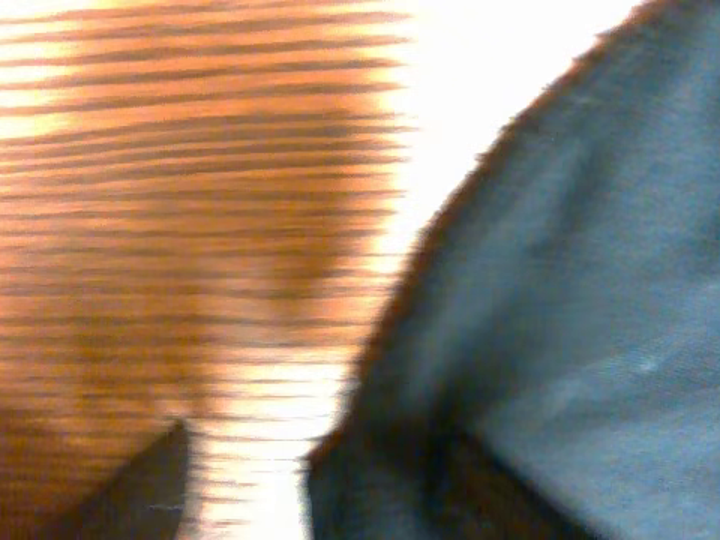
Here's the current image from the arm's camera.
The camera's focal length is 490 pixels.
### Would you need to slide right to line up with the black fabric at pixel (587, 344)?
Yes

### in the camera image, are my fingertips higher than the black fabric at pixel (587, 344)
No

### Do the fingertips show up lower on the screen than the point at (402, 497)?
No

